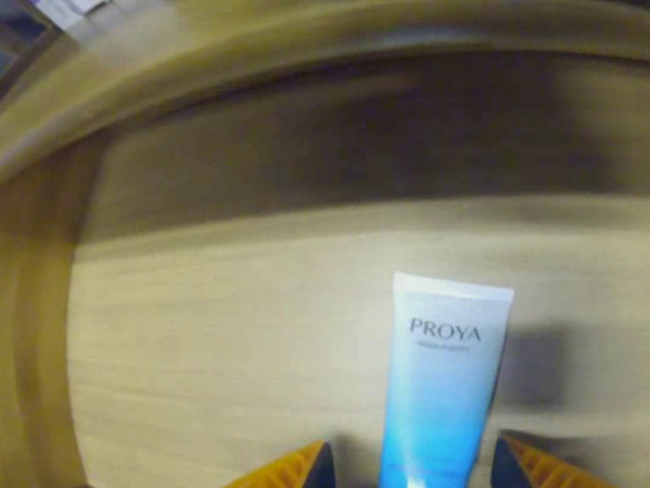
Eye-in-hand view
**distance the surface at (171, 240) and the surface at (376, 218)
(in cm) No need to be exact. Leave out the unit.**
11

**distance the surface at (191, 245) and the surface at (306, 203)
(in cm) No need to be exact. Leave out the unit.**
7

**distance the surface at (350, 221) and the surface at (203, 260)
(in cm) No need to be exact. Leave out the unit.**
8

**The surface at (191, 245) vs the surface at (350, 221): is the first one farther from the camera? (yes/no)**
Yes

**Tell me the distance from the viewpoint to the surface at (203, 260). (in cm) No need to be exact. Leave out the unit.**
19

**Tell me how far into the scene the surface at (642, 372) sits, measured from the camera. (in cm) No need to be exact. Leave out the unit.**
11

